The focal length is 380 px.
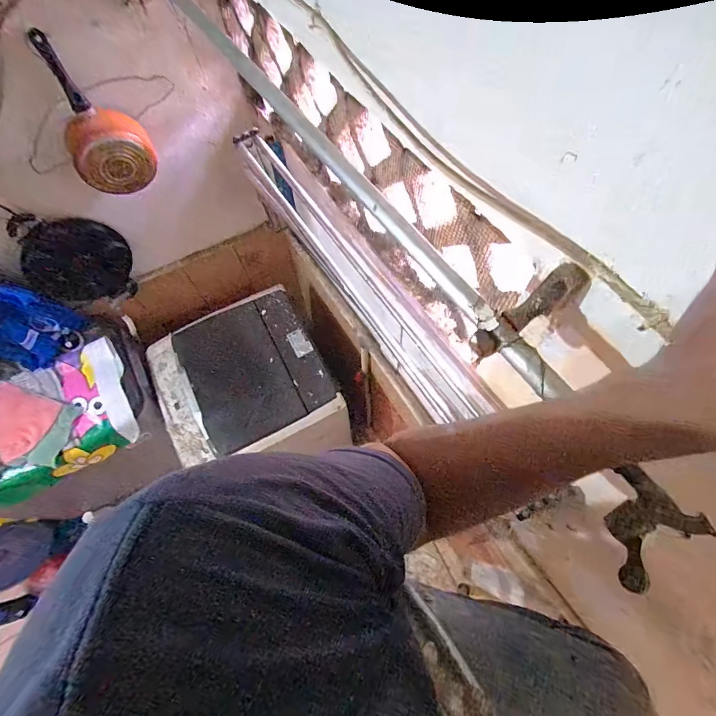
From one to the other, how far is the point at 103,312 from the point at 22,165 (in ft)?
1.57

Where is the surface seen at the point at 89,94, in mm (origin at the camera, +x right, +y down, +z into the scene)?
(-633, -622, 892)

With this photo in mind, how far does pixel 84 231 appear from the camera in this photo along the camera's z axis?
1.21 meters

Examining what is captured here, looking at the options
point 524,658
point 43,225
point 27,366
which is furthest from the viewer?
point 27,366

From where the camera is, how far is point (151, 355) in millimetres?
1375

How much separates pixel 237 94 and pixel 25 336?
1005 mm

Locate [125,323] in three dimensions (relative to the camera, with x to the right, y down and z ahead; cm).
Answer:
(-83.8, -12.3, 136.7)

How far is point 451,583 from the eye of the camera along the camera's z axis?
1.73 metres

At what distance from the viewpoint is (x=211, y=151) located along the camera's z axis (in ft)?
3.70

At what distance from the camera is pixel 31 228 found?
1.10 m

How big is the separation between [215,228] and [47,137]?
0.50 metres

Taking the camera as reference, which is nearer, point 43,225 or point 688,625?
point 688,625

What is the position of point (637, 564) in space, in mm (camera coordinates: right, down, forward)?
(228, 168, 308)

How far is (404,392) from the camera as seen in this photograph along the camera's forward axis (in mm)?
1136

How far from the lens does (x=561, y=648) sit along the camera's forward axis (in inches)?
19.66

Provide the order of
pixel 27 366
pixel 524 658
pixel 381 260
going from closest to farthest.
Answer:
1. pixel 524 658
2. pixel 381 260
3. pixel 27 366

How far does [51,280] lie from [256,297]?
0.65 m

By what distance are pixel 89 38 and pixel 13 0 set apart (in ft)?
0.41

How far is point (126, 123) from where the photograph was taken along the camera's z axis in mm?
939

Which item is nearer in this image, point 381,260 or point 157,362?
point 381,260

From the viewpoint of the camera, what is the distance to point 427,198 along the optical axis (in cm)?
58.8

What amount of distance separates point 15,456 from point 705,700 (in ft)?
5.83

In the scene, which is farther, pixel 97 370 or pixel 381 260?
pixel 97 370
